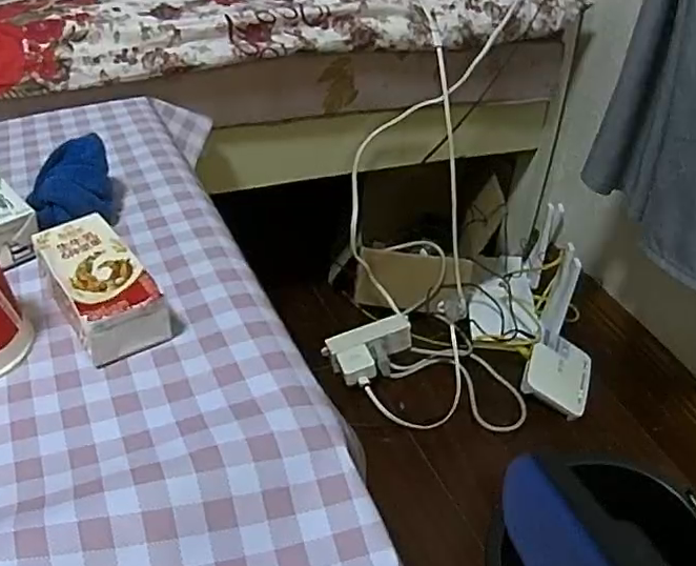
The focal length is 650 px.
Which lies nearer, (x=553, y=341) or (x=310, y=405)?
(x=310, y=405)

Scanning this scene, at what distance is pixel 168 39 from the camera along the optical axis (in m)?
0.700

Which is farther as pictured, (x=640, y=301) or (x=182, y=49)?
(x=640, y=301)

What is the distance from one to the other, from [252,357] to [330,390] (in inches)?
23.68

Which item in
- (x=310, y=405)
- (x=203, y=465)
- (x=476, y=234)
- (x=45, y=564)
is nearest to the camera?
(x=45, y=564)

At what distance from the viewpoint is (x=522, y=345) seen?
1.029 metres

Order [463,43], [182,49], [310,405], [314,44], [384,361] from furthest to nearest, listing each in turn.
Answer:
[384,361], [463,43], [314,44], [182,49], [310,405]

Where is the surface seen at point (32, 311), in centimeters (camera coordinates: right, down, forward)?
(-20.3, 2.0, 38.0)

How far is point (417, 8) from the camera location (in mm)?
835

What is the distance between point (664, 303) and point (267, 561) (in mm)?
910

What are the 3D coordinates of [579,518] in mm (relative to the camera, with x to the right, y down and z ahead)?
(37, 36, 90)

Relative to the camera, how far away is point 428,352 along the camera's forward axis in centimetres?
102.3

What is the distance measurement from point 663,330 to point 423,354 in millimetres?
417

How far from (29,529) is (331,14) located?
2.340 feet

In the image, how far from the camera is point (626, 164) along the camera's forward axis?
0.830 m

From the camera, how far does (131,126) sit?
61.6 cm

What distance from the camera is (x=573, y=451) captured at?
902 millimetres

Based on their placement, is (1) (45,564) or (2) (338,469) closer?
(1) (45,564)

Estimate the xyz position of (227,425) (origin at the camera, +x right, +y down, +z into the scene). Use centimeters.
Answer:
(-6.0, 7.3, 31.7)

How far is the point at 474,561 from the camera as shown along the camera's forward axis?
0.744 meters

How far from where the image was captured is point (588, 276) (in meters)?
1.142

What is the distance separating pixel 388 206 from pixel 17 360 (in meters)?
0.952

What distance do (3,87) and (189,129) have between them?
227mm
